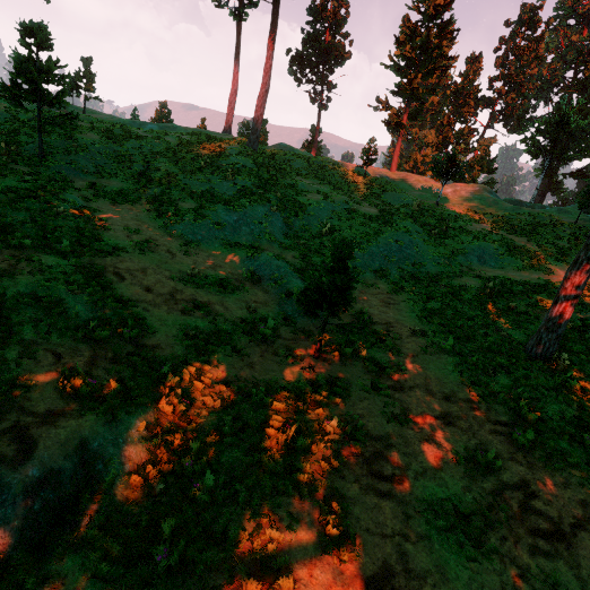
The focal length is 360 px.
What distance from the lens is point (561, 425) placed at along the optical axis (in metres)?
9.65

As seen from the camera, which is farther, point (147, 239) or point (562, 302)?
point (147, 239)

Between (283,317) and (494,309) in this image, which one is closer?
(283,317)

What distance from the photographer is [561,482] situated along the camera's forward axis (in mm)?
8087

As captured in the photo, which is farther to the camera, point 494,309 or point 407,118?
point 407,118

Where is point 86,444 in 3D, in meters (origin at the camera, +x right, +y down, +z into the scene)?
(-3.52, 2.52, 6.08)

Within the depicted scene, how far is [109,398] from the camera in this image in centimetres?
699

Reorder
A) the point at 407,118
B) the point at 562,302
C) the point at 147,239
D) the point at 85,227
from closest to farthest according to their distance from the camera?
1. the point at 562,302
2. the point at 85,227
3. the point at 147,239
4. the point at 407,118

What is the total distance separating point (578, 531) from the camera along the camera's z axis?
7.05 metres

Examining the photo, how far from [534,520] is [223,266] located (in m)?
12.2

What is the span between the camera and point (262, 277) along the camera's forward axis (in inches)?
571

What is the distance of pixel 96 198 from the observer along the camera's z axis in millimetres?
17579

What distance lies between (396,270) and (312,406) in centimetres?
1173

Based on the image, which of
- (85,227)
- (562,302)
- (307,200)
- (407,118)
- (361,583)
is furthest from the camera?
(407,118)

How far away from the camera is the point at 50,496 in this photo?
5344 mm

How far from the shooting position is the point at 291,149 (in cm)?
3648

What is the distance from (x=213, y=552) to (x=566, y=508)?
7168 millimetres

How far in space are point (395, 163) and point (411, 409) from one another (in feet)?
132

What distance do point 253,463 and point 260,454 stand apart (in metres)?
0.25

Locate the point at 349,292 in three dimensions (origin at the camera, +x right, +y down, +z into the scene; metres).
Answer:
(1.38, -0.07, 9.10)

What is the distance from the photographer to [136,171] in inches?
880

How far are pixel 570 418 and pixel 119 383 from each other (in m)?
11.4

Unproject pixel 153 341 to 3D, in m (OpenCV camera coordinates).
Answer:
(-3.64, 1.20, 9.25)
